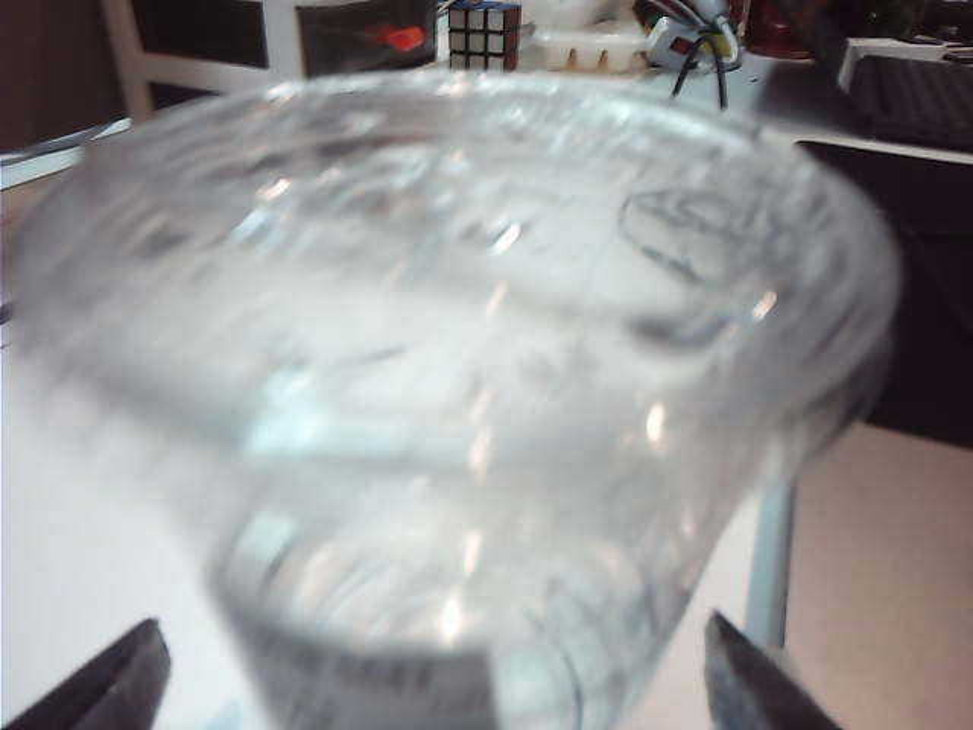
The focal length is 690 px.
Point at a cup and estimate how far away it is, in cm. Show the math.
Pixel: (458, 396)
Endpoints: (29, 399), (870, 399)
Apparent span = 870 - 29 = 841 px
True span ~ 29.5 cm
Depth = focal length * true span / apparent span = 690 * 29.5 / 841 = 24.2 cm
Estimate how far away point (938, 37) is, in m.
0.880
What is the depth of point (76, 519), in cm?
19.8
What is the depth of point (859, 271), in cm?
33.8
